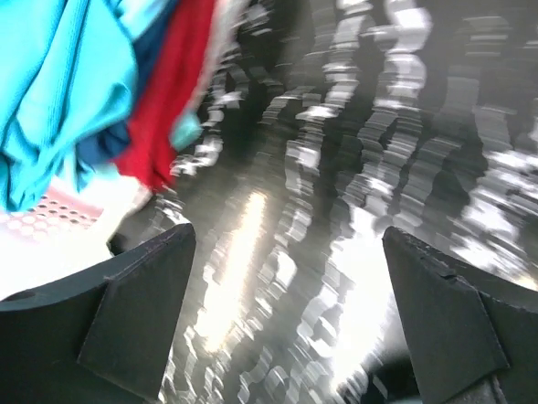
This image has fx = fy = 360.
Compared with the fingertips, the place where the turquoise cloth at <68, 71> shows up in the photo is higher.
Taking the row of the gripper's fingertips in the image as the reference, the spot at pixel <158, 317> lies below it.
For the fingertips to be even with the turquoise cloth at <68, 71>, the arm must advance 8.6 cm.
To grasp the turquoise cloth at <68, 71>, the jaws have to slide left.
